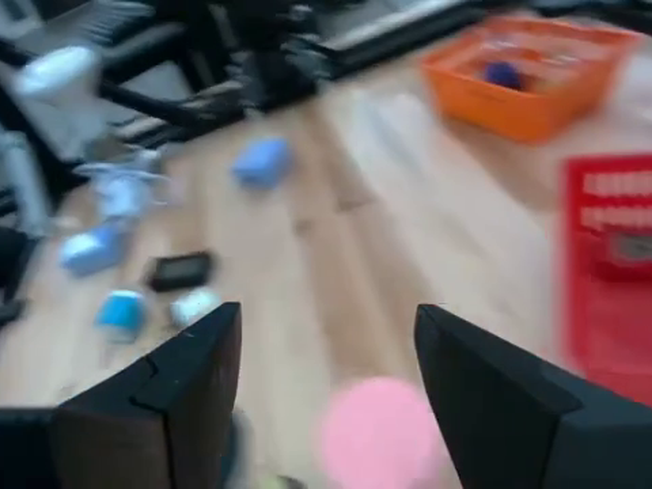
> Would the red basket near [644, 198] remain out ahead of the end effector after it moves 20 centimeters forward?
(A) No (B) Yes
A
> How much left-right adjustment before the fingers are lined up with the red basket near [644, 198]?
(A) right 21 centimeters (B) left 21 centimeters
A
